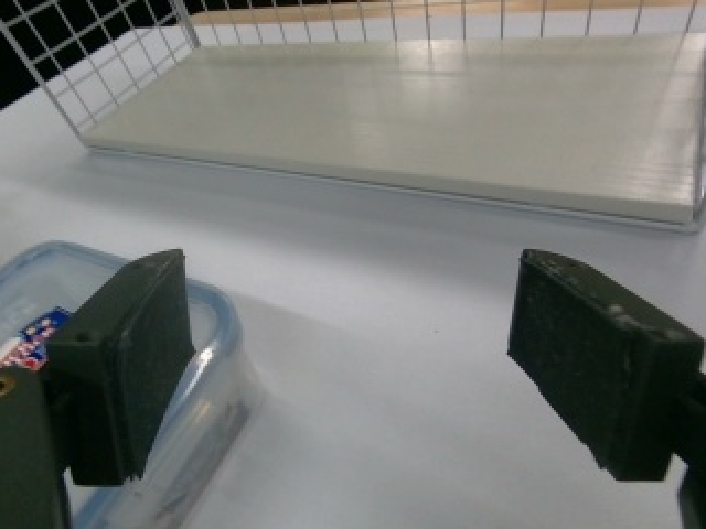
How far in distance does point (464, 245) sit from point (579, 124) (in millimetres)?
89

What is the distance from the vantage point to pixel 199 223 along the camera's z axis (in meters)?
0.271

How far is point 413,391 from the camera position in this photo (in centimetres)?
17.3

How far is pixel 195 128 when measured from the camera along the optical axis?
32.4 centimetres

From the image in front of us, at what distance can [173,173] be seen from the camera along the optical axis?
12.59 inches

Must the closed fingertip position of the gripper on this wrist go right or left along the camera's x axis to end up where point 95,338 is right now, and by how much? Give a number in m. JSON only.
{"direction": "left", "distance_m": 0.038}

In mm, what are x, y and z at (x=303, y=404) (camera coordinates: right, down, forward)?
(-19, 52, 179)

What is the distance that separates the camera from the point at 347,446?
0.164 m

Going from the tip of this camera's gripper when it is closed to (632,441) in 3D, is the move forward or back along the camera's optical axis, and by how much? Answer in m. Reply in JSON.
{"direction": "back", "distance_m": 0.039}

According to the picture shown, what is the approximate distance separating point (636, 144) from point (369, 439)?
176 millimetres

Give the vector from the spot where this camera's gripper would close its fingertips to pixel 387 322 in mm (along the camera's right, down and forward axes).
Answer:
(12, 17, 83)

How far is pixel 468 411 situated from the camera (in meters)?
0.164

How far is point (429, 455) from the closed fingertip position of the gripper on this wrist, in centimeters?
7.4

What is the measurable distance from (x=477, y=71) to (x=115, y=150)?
0.869ft

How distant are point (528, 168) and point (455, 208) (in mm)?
37

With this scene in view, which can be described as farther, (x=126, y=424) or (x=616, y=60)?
(x=616, y=60)

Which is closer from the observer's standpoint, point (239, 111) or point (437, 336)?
point (437, 336)

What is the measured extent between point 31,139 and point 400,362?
412 millimetres

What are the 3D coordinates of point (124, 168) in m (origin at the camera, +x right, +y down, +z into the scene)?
(-0.167, -0.070, 0.339)

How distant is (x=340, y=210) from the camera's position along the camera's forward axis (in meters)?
0.252

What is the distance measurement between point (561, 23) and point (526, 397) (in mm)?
300

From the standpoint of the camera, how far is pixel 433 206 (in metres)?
0.239

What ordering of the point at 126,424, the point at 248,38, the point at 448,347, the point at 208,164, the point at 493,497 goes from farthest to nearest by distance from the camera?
1. the point at 248,38
2. the point at 208,164
3. the point at 448,347
4. the point at 493,497
5. the point at 126,424

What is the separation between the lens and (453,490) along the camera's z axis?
14.7 centimetres

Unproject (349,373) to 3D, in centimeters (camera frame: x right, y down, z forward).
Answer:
(-0.1, 4.2, 18.4)

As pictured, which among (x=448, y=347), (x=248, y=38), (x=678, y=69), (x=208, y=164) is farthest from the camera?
(x=248, y=38)
